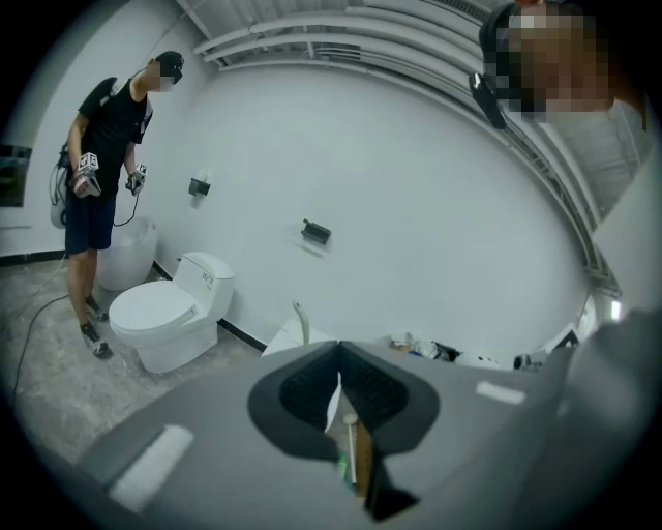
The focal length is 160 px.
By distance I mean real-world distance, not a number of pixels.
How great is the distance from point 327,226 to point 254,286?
0.710 m

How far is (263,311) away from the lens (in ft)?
3.701

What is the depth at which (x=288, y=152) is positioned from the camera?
0.977m

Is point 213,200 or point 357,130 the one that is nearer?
point 357,130

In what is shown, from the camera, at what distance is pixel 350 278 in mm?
1024

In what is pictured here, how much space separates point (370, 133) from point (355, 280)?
1.052m

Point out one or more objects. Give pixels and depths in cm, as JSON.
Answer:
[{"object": "brush handle", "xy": [303, 320], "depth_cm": 39.3}]

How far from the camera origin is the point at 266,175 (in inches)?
39.84

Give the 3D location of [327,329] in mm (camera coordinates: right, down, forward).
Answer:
(-45, 480, 1082)

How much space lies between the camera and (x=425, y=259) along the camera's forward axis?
94.9 centimetres

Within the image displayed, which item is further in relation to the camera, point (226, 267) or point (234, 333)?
point (234, 333)

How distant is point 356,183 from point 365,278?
0.635m

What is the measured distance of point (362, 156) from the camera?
92.6cm

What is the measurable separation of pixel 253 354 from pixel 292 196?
129.5cm

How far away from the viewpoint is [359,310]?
1.038 m

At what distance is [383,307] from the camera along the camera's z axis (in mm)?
1017

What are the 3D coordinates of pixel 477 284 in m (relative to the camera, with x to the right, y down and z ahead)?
(1.070, 0.150, 0.911)

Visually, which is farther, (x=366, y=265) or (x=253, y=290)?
(x=253, y=290)
